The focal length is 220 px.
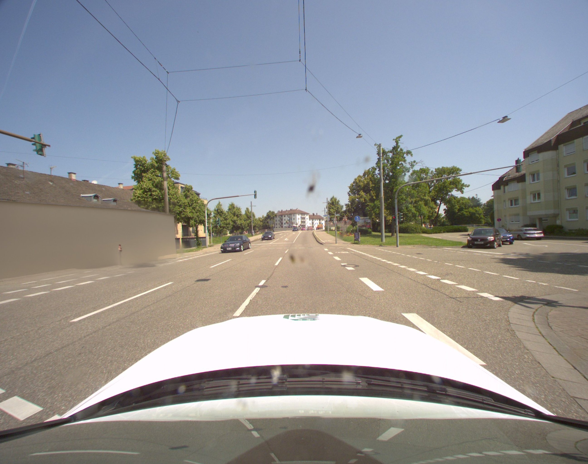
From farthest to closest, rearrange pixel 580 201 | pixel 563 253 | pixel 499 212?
pixel 499 212 > pixel 580 201 > pixel 563 253

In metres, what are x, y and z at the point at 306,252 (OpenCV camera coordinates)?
(0.62, 1.61, 16.47)

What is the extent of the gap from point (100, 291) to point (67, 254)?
28502mm

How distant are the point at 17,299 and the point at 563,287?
14370 mm

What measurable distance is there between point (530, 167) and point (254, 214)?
165 feet

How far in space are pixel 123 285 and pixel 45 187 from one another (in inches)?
1264

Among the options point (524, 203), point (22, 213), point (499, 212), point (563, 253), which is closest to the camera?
point (563, 253)

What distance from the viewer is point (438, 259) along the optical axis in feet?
37.3

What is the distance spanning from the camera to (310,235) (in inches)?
1875

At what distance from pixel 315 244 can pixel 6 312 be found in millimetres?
22206

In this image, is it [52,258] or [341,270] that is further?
[52,258]

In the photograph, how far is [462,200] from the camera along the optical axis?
6416 centimetres

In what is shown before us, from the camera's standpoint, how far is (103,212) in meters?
29.7

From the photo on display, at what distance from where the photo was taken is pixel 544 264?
8.91 m

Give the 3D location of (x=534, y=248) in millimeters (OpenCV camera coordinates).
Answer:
(17356, 1266, 16126)

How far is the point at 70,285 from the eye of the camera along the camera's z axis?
7.89 meters

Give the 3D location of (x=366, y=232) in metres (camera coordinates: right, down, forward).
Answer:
(13.26, 0.37, 42.87)

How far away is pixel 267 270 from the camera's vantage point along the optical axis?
8.94m

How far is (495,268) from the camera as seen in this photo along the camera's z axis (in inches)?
323

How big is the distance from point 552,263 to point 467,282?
6237mm

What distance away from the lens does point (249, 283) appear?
6.80m

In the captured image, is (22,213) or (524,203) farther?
(524,203)

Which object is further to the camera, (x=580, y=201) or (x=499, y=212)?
(x=499, y=212)
